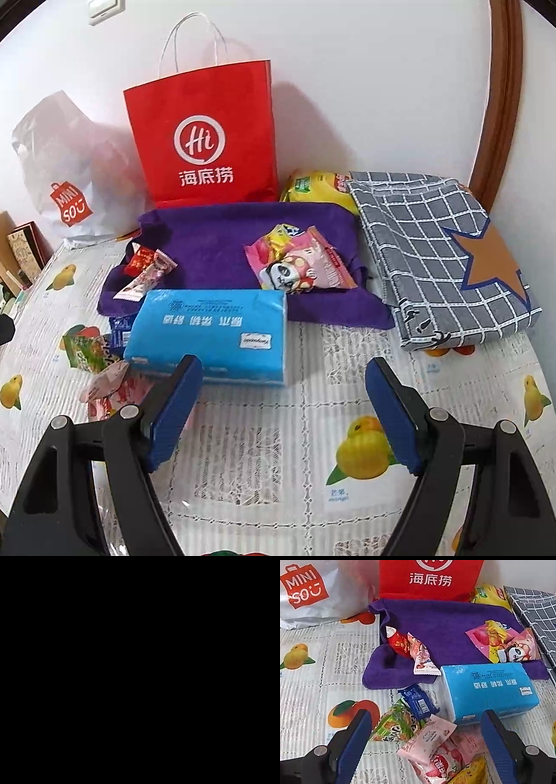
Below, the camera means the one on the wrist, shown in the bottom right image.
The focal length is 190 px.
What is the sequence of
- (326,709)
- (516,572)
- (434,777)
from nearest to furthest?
(434,777) < (326,709) < (516,572)

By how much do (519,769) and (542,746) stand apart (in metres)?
0.288

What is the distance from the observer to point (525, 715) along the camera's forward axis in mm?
308

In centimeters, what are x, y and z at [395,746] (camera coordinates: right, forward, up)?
(-3.3, 25.7, -10.7)

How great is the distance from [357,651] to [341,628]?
81mm

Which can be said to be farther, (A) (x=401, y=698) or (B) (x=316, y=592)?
(B) (x=316, y=592)

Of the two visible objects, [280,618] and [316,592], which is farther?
[280,618]

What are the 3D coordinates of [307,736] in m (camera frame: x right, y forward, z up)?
(-0.168, 0.244, -0.099)

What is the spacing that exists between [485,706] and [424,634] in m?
0.216

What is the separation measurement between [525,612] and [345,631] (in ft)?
1.435

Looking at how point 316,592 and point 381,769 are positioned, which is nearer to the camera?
point 381,769

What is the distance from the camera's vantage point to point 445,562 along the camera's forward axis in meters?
0.357

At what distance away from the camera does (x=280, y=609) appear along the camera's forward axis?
0.318 metres

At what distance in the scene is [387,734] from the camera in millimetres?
240

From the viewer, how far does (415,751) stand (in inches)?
8.93

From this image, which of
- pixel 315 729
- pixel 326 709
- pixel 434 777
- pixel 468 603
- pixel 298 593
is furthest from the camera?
pixel 468 603

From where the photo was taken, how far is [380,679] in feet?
0.974

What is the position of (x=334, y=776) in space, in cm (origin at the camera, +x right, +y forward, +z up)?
(-3.5, 6.5, -4.3)

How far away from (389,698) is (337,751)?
229mm

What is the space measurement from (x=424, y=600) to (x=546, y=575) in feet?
1.654

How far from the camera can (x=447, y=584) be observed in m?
0.401

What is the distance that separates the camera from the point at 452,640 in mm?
399

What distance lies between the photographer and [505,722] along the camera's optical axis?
29.6cm
